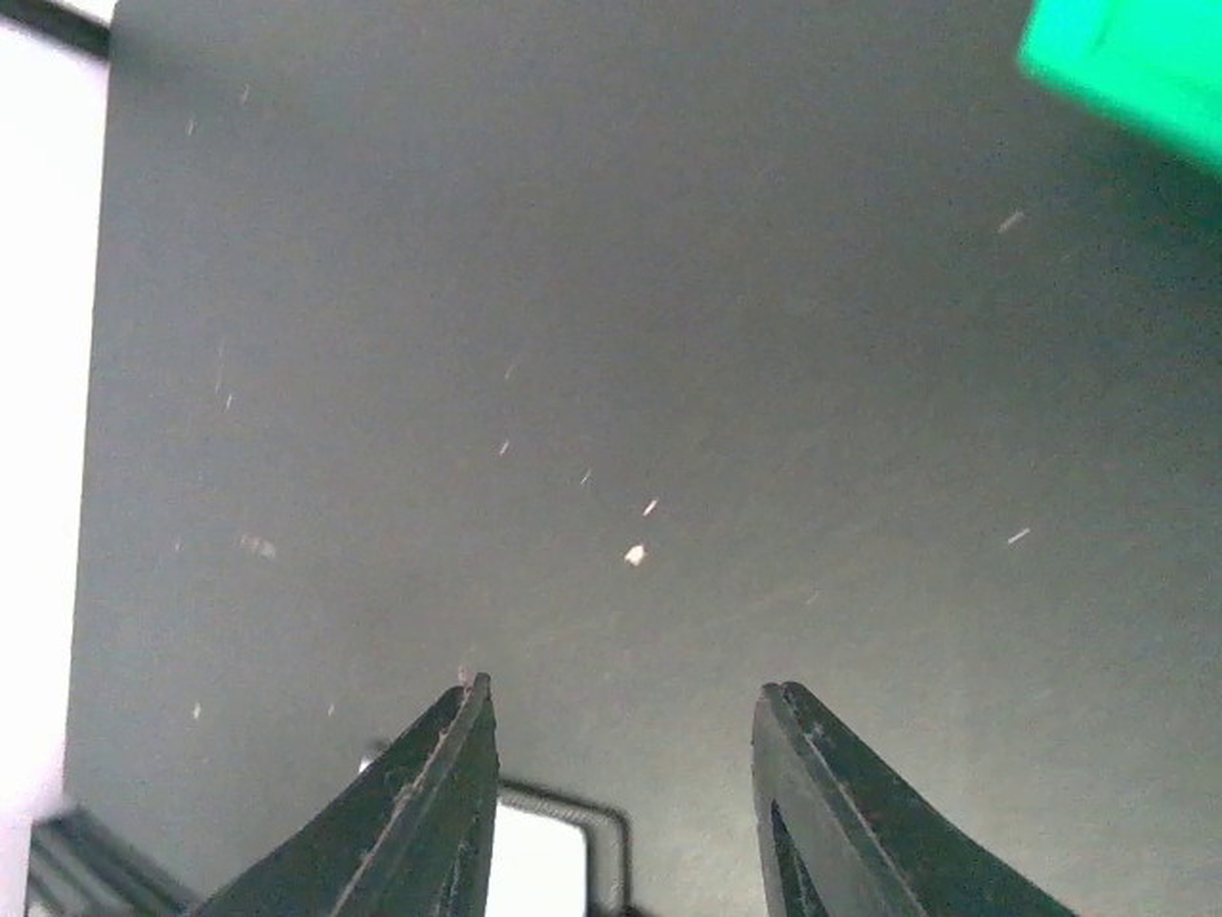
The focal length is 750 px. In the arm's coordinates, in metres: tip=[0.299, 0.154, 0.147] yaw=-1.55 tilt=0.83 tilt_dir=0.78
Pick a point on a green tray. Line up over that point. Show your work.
Green tray: pixel (1138, 62)
Spot straight below the gripper: (928, 625)
Error right in the image ≈ 0.058 m
Error up in the image ≈ 0.120 m
Image right, in the arm's axes = (cos(yaw), sin(yaw)) = (cos(-1.55), sin(-1.55)) = (0.021, -1.000)
Image up, in the arm's axes = (-sin(yaw), cos(yaw)) = (1.000, 0.021)
Move = error right × image right + error up × image up = 0.058 × (0.021, -1.000) + 0.120 × (1.000, 0.021) = (0.121, -0.055) m
New position = tip + move = (0.299, 0.154) + (0.121, -0.055) = (0.420, 0.099) m
Distance to move = √(0.121² + (-0.055)²) = 0.133 m
Lined up before moving (within 0.02 m)? 0.133 ≥ 0.02, so no
